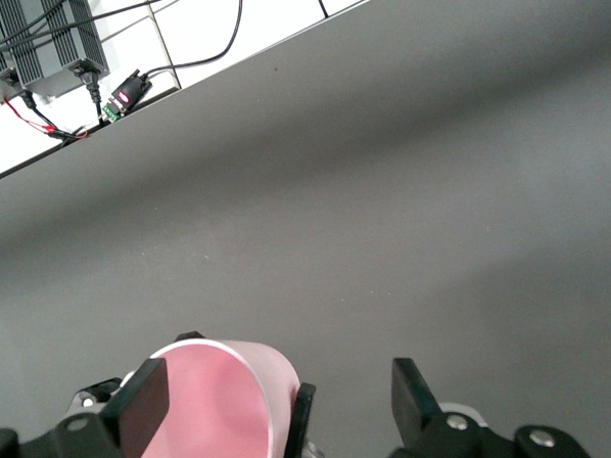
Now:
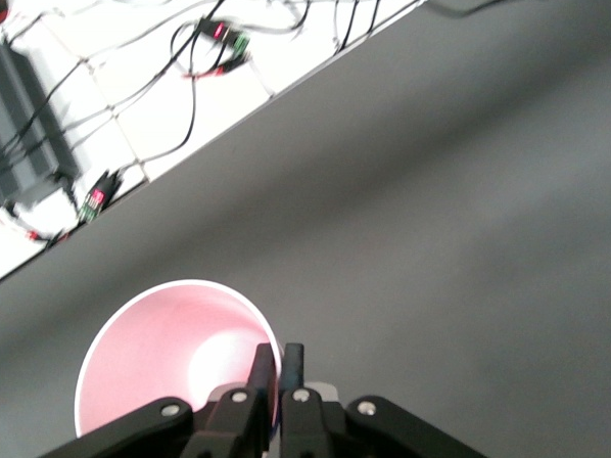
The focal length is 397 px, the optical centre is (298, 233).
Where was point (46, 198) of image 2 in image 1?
[67, 93]
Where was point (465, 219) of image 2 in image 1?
[507, 176]
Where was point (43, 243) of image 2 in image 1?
[60, 139]
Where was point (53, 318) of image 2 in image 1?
[61, 219]
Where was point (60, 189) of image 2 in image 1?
[83, 85]
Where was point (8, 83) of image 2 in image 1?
out of view
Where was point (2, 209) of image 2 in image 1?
[17, 98]
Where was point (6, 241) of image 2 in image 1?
[18, 132]
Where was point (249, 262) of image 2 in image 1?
[274, 189]
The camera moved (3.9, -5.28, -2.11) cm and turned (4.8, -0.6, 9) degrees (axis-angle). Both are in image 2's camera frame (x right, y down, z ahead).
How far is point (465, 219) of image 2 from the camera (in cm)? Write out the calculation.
In image 1: (507, 176)
Lens distortion: small
With the camera's turn undone = (507, 176) rotated by (-4.8, 0.6, -9) degrees = (501, 177)
Shift in y = 177 − 219 = -42 px
Pixels from centre = 177 − 233 = -56 px
Depth = (focal length × move down − pixels from centre × move ahead) ÷ shift = (397 × (-5.28) − (-56) × (-2.11)) ÷ (-42) = (-2096.16 − 118.16) ÷ (-42) = -2214.32 ÷ (-42) = 52.7 cm
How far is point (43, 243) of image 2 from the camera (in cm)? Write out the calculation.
In image 1: (60, 139)
Lens distortion: small
With the camera's turn undone = (60, 139) rotated by (-4.8, 0.6, -9) degrees = (59, 211)
Shift in y = 211 − 243 = -32 px
Pixels from centre = 211 − 233 = -22 px
Depth = (focal length × move down − pixels from centre × move ahead) ÷ shift = (397 × (-5.28) − (-22) × (-2.11)) ÷ (-32) = (-2096.16 − 46.42) ÷ (-32) = -2142.58 ÷ (-32) = 67.0 cm
